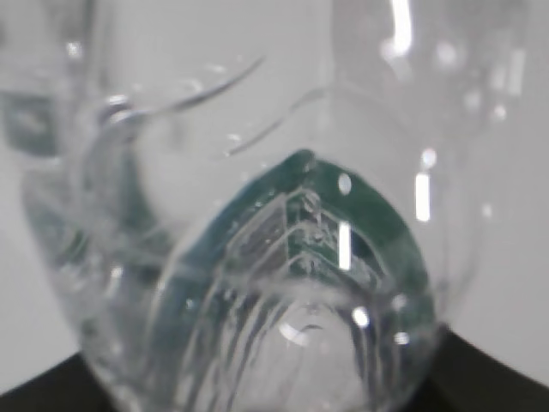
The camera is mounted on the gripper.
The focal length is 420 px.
I want to know how far the point at [455, 352] is from the camera.
Looks like 76 mm.

Tell me how far into the scene the point at [5, 258] sits, measured from the camera.
Its depth is about 303 mm.

What distance is the point at [509, 300] from the camera at?
298 mm, roughly.

